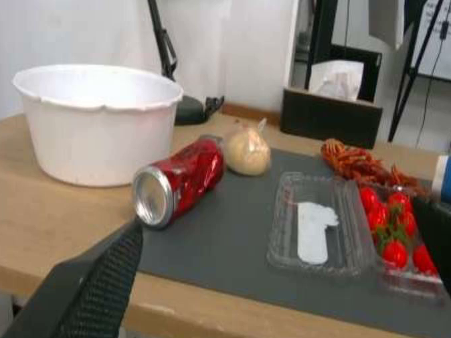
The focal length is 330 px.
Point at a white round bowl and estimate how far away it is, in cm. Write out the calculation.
Location: (100, 120)
Edge pixels: (29, 125), (172, 125)
Size in the image = 172 − 29 = 143 px
Real size ≈ 18.5 cm
Distance from the camera = focal length × real size ÷ size in the image = 330 × 18.5 ÷ 143 = 42.7 cm
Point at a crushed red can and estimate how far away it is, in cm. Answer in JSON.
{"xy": [168, 185], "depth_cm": 35.9}
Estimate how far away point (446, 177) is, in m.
0.523
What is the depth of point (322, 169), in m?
0.613
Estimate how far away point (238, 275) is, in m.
0.334
